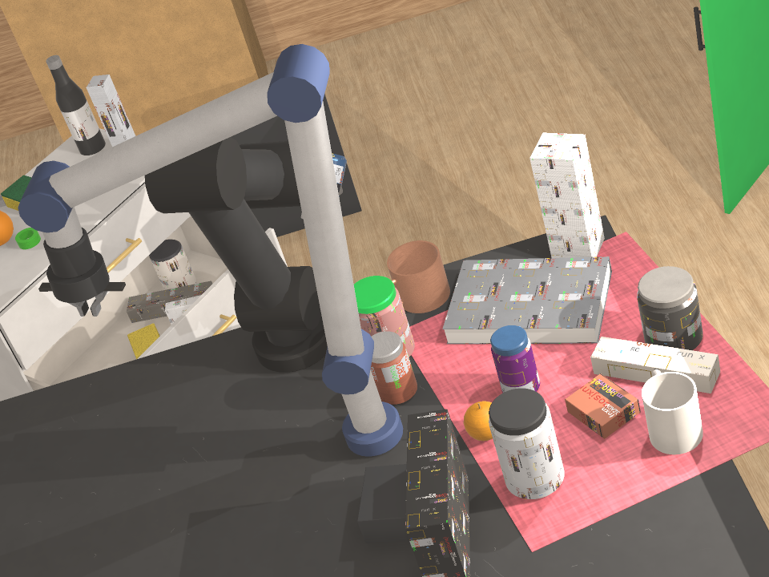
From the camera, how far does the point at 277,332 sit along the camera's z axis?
2.402 m

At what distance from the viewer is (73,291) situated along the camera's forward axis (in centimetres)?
207.7

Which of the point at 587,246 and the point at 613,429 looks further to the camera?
the point at 587,246

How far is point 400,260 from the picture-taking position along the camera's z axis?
248.0 centimetres

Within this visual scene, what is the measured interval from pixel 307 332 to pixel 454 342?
24.8 cm

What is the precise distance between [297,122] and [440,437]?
19.34 inches

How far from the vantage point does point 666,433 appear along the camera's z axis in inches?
81.21

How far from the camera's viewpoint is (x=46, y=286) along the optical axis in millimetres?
2133

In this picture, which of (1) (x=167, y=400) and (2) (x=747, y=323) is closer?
(1) (x=167, y=400)

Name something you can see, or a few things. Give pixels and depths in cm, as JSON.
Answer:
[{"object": "jar", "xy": [514, 359], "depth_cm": 218.3}]

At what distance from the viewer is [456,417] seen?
2249 millimetres

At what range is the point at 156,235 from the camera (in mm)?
3111

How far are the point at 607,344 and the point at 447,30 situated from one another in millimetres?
2636

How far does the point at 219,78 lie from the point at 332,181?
225.3 centimetres

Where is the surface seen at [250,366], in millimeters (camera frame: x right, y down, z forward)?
(-226, 132, 2459)

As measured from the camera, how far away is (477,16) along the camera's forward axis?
4.722 metres

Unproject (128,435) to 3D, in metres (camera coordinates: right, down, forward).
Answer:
(-0.422, 0.242, 2.402)
